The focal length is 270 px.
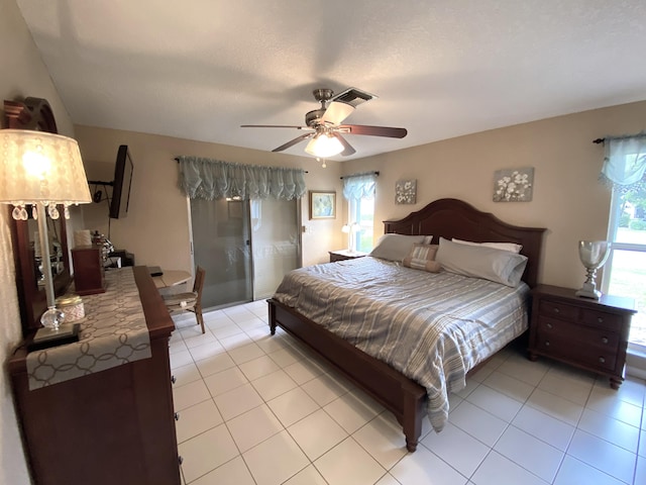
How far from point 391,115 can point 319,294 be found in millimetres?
1915

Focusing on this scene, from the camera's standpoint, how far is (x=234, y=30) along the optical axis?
1.45 meters

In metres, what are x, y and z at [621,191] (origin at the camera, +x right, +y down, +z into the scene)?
(2.70, -0.46, 2.43)

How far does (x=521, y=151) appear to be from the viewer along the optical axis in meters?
2.98

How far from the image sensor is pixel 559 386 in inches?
89.7

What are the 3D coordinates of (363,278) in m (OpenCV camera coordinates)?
(0.44, 0.38, 2.86)

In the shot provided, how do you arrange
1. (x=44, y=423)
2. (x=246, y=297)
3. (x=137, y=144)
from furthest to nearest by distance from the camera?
1. (x=246, y=297)
2. (x=137, y=144)
3. (x=44, y=423)

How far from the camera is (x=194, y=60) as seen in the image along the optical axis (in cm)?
172

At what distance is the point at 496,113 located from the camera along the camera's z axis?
268 centimetres

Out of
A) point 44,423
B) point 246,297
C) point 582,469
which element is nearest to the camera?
point 44,423

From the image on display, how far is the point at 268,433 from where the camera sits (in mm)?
1830

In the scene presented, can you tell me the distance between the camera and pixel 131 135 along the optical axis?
10.5 feet

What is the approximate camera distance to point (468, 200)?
3.45 m

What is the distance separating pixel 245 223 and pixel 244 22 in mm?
3036

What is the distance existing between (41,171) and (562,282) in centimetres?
394

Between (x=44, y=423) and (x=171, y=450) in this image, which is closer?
(x=44, y=423)

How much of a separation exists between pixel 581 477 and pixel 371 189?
3874 millimetres

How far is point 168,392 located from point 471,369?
2062 mm

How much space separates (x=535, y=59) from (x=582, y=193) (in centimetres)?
164

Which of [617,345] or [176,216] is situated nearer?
[617,345]

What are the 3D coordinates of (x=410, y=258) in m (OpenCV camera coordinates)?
(1.12, 0.20, 3.43)

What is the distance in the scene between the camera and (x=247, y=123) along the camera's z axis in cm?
296

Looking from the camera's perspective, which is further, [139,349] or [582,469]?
[582,469]
